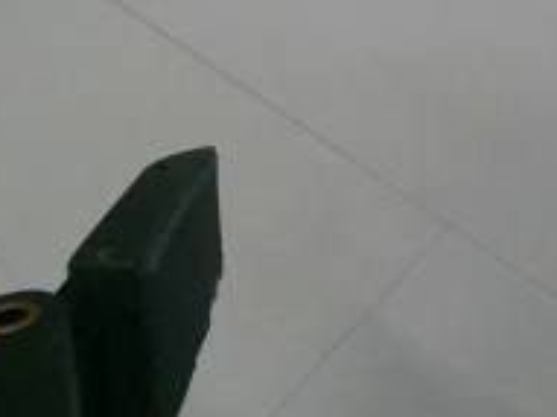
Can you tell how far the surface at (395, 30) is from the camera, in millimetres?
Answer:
219 millimetres.
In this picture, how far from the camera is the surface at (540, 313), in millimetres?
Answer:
156 millimetres.
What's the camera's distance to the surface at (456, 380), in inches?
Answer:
6.0 inches.
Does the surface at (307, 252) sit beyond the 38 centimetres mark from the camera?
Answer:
Nope.
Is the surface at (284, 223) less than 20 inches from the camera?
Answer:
Yep.
